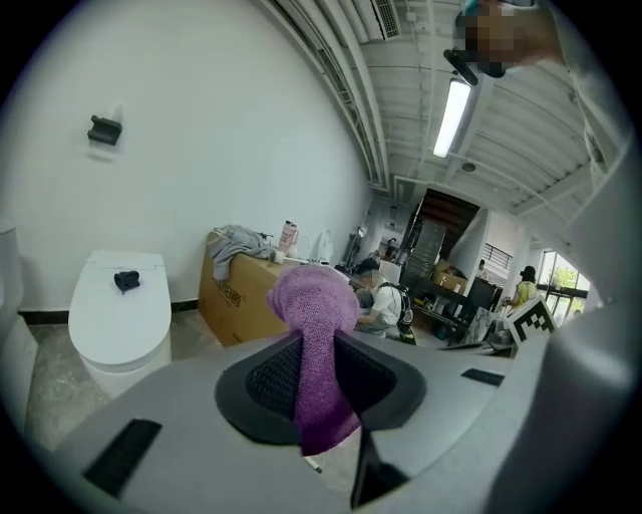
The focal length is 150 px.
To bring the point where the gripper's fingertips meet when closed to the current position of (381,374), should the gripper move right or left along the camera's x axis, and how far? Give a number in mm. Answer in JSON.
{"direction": "right", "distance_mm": 23}

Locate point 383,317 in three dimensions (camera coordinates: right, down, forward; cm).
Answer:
(63.4, 56.5, 130.2)

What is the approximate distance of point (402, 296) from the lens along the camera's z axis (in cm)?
142.0

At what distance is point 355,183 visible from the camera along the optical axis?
2.661 metres

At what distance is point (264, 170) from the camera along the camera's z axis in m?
1.094

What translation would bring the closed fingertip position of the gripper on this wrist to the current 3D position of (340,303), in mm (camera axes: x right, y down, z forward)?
(11, -17, 5)

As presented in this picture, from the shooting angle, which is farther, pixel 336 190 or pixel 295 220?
pixel 336 190

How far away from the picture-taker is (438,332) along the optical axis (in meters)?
2.063

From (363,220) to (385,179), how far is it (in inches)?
51.90

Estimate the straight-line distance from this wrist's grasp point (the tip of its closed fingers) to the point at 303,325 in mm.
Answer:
23

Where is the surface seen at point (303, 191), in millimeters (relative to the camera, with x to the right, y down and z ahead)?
(-142, -733, 1579)

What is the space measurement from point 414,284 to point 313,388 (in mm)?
3081

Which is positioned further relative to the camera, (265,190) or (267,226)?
(267,226)

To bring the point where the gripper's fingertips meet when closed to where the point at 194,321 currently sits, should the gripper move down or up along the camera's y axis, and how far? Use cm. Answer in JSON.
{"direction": "down", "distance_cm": 41.6}

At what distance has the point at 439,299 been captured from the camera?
88.08 inches

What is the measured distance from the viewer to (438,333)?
6.745ft

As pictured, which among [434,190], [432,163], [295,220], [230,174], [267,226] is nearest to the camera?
[230,174]

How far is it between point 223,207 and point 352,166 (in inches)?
87.67

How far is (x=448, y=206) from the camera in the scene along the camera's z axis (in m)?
2.690

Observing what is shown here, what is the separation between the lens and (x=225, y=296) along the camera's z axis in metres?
0.784

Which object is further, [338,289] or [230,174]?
[230,174]

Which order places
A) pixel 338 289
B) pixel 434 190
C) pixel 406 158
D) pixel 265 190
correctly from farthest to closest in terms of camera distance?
pixel 434 190 > pixel 406 158 > pixel 265 190 > pixel 338 289

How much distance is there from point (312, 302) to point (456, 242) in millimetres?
4744

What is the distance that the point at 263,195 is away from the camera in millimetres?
1190

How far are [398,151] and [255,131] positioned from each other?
2.571 meters

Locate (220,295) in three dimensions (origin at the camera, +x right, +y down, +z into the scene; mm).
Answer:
(-582, 229, 814)

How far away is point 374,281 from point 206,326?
4.881 feet
